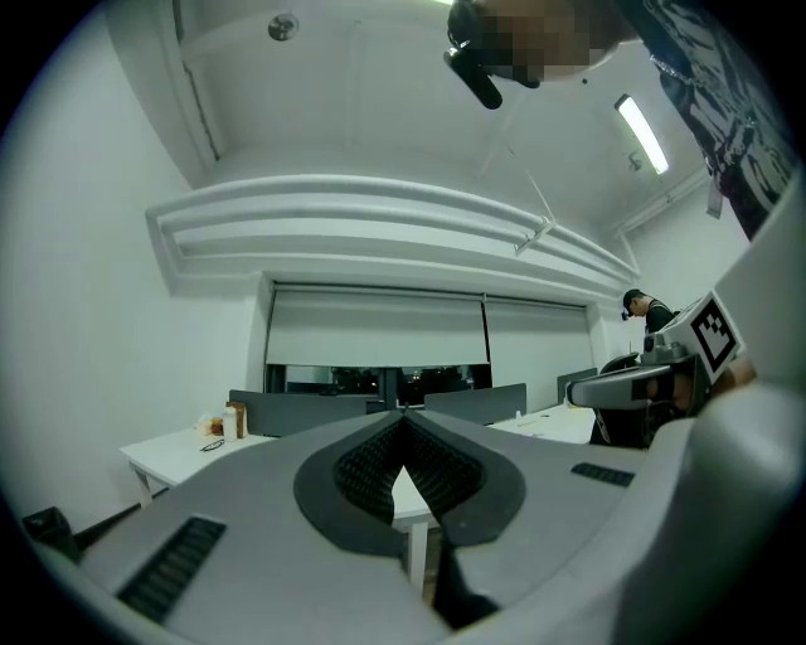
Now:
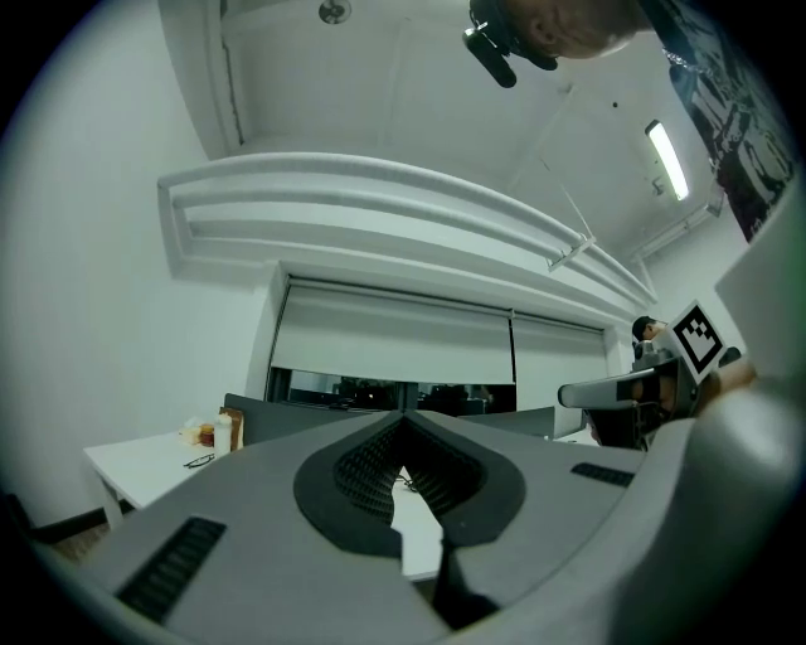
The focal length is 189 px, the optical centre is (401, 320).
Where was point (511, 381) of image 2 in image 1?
[486, 360]
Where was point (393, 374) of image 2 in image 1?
[376, 361]
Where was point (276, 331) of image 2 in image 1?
[267, 333]
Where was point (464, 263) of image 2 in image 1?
[432, 255]
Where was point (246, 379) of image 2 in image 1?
[245, 377]
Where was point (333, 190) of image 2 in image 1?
[301, 206]
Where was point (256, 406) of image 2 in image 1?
[256, 398]
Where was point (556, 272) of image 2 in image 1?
[523, 255]
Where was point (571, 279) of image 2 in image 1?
[542, 260]
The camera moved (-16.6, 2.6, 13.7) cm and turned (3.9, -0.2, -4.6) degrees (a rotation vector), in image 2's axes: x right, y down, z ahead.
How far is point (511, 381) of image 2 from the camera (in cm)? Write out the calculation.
Same point in image 1: (486, 360)
Lens distortion: too large to triangulate
Depth ≈ 132.3 cm
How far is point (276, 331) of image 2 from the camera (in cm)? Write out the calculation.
Same point in image 1: (267, 333)
Lens distortion: too large to triangulate
Depth ≈ 109.1 cm
